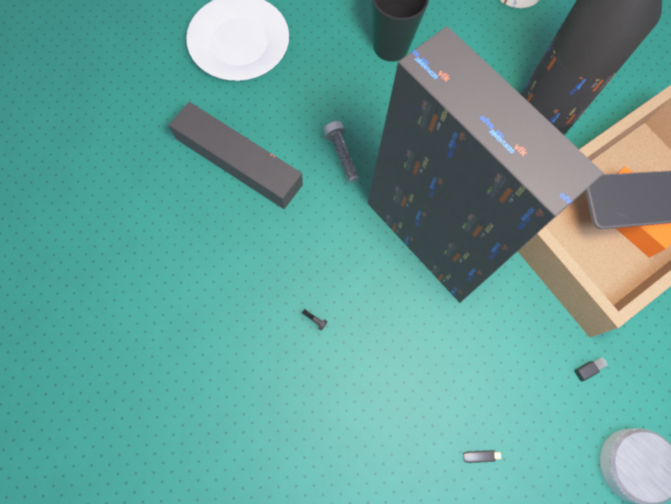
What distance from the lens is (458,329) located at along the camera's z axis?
2.445 ft

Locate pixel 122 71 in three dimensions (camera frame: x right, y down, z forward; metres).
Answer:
(-0.317, -0.267, 0.847)

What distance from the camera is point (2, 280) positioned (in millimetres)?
747

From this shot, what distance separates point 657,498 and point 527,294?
0.28 m

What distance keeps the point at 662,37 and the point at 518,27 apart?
226 mm

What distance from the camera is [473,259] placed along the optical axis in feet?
2.07

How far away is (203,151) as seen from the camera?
2.575 feet

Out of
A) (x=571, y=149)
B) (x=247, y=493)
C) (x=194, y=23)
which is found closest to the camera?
(x=571, y=149)

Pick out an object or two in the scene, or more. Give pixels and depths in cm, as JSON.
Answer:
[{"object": "plug", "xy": [481, 456], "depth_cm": 69.3}, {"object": "bolt", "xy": [335, 135], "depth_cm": 80.1}, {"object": "can", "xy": [637, 465], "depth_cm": 66.7}]

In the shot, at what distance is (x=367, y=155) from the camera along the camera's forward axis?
32.17 inches

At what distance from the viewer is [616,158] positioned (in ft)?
2.71

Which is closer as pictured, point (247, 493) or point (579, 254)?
point (247, 493)

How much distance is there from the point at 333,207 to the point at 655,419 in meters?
0.49

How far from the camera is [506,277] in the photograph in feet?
2.52

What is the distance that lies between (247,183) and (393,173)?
23.3 cm

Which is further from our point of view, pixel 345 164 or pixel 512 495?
pixel 345 164

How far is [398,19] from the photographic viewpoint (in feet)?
2.50

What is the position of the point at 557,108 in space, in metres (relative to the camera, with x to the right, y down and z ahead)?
(0.293, -0.189, 0.753)
